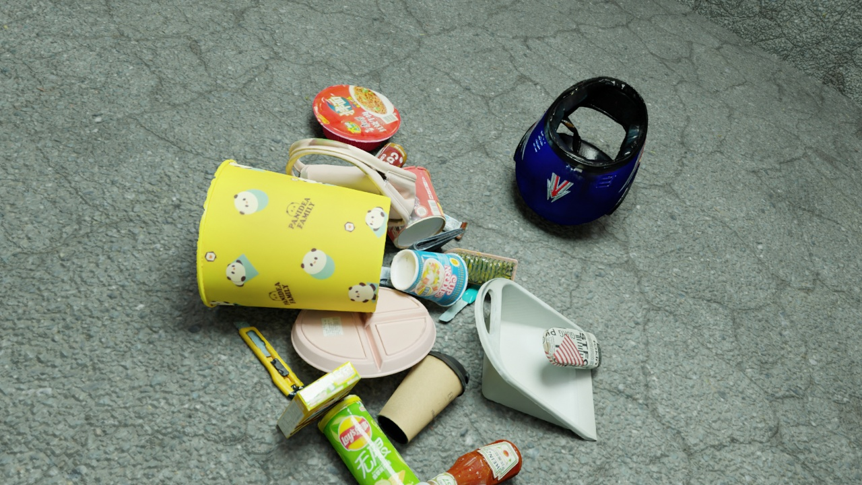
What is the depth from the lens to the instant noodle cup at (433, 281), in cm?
107.2
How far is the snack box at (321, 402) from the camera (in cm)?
86.0
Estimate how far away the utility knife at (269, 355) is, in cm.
95.3
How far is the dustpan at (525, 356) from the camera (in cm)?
102.8
